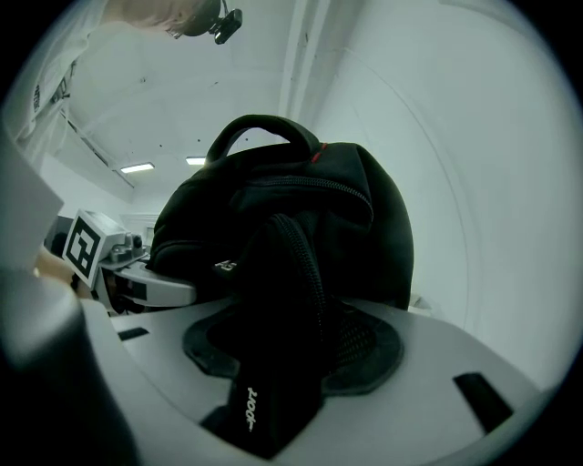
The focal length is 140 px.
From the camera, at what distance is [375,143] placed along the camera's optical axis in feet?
1.846

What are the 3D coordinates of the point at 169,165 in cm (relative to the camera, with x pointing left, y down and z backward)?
(306.2, -163.8, -259.4)

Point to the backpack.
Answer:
(300,208)

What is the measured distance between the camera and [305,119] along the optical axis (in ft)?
5.467

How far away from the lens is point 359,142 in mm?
694

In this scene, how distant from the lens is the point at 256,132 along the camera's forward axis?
2.194 m

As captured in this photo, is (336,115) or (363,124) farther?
(336,115)

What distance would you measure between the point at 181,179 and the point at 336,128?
4164mm

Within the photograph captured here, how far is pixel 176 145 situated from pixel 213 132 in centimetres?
99.2

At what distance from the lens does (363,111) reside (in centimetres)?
60.8

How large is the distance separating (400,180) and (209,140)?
10.582 feet

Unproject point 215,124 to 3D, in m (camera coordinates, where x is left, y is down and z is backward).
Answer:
(1.368, -1.905, -1.919)

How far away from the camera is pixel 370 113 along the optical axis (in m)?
0.561

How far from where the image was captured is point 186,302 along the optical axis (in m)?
0.117

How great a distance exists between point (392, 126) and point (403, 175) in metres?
0.246

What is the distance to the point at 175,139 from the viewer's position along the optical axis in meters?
2.026
